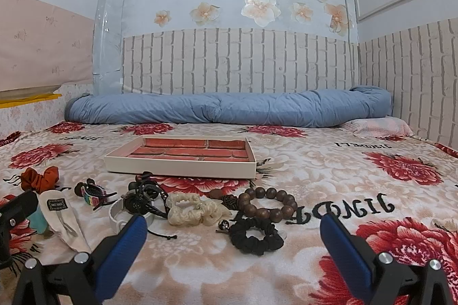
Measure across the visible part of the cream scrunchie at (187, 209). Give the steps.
Actual span ≈ 7.8 cm
Edge pixels: (170, 209), (228, 209)
Span in pixels = 228 - 170 = 58 px
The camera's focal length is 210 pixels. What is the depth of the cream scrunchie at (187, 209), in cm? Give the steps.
Distance from the camera = focal length × actual span / span in pixels = 210 × 7.8 / 58 = 28.2 cm
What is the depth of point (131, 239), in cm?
8.8
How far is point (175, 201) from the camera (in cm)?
27.3
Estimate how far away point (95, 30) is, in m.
1.174
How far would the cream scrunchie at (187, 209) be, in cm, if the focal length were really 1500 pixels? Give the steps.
Distance from the camera = focal length × actual span / span in pixels = 1500 × 7.8 / 58 = 201.7 cm
